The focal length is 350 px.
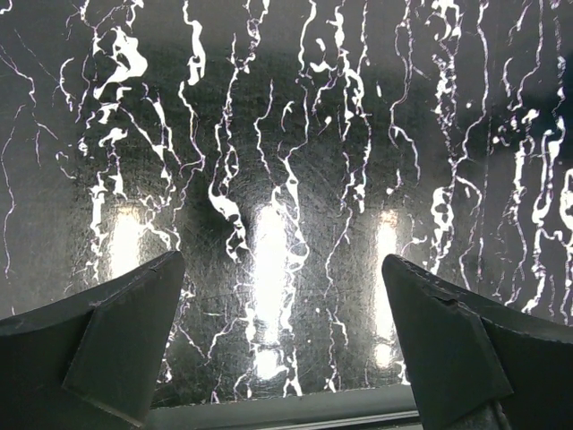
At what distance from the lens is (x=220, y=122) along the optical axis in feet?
0.973

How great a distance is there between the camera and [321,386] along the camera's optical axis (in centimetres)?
33.2

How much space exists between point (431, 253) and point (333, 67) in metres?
0.206

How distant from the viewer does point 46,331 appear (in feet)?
0.217

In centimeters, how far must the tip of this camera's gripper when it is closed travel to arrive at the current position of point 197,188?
16.9

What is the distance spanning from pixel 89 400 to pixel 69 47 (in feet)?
0.927

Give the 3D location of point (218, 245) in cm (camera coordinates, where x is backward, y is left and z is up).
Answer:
(-30.1, 6.0, -2.3)

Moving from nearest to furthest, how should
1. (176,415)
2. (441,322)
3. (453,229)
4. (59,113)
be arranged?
(441,322)
(59,113)
(176,415)
(453,229)

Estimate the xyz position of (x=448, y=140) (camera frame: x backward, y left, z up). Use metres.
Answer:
(-0.352, -0.162, 0.079)

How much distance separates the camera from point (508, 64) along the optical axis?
0.366 metres

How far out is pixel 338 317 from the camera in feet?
1.091

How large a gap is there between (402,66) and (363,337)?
0.871 ft

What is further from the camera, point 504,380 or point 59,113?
point 59,113

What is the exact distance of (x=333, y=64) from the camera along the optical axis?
1.044 ft

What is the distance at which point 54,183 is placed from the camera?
26.8cm

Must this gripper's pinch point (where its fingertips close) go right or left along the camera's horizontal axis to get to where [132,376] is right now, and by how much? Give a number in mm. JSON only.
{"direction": "left", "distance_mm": 44}

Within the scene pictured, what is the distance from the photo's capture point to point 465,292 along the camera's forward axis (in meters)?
0.102

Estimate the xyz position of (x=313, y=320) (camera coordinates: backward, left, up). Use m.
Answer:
(-0.326, -0.024, -0.095)

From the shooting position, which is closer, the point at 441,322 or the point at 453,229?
the point at 441,322

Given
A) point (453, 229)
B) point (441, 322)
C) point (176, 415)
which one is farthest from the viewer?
point (453, 229)

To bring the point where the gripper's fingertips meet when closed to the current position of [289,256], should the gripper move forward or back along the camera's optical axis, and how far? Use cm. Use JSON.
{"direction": "forward", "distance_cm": 16.8}

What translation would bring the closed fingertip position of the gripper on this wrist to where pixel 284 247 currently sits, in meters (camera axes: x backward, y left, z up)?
(-0.166, 0.001, -0.007)

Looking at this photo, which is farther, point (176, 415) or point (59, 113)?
point (176, 415)

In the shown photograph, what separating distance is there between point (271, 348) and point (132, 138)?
217 mm

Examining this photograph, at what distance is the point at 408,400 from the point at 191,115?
35.0 centimetres

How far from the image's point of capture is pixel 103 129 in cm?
27.4
